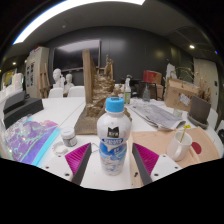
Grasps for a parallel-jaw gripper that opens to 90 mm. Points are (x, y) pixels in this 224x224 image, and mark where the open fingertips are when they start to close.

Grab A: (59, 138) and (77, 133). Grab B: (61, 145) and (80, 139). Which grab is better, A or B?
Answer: A

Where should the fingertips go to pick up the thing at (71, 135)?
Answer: [[58, 140], [79, 138]]

